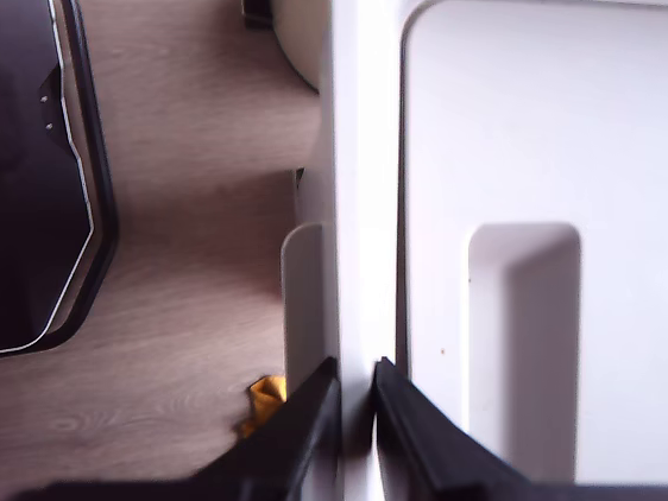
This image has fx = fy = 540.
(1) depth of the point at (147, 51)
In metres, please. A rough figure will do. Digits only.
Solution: 0.75
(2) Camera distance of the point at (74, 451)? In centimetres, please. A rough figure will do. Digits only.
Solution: 80
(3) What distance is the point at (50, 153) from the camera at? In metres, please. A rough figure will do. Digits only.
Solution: 0.66
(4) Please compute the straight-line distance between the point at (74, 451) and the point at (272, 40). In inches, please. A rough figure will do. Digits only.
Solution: 26
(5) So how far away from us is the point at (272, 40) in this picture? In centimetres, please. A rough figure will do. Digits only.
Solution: 77
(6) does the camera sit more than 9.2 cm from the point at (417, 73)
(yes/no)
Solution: yes
